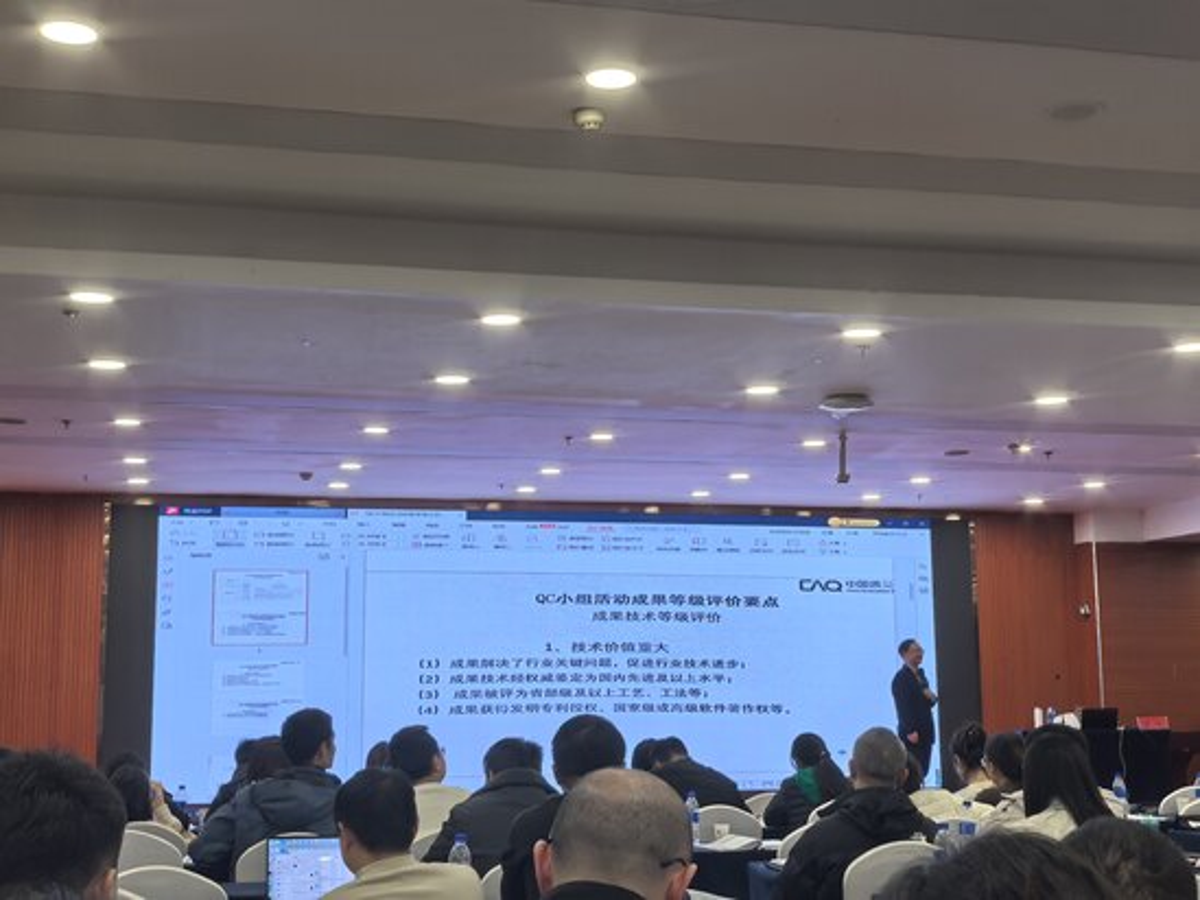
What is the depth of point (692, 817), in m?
7.567
